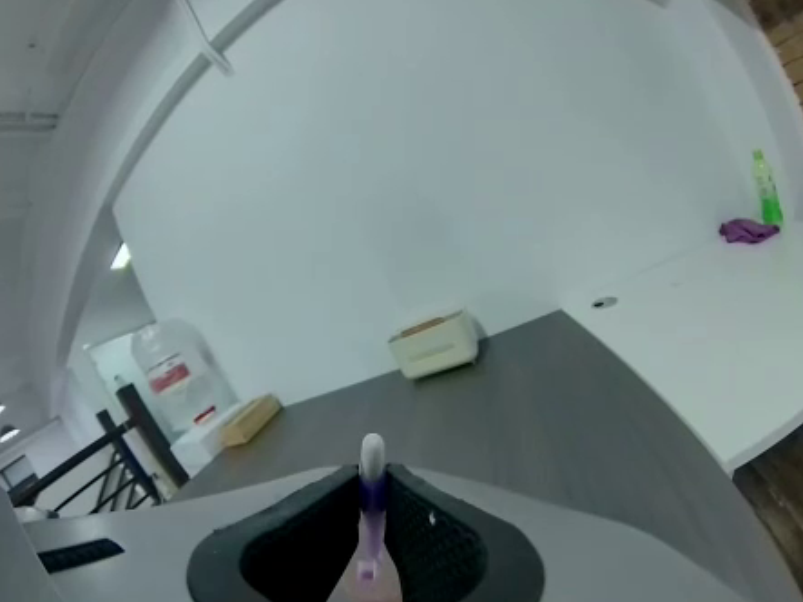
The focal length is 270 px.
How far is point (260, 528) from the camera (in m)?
0.061
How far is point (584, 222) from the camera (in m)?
0.496
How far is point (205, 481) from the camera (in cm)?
62.3
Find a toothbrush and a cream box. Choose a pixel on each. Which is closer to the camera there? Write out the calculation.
Toothbrush: pixel (368, 512), depth ≈ 9.8 cm
Cream box: pixel (434, 345), depth ≈ 57.1 cm
Comparison: 9.8 < 57.1
Answer: toothbrush
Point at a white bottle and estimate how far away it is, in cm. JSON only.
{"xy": [169, 374], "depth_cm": 80.5}
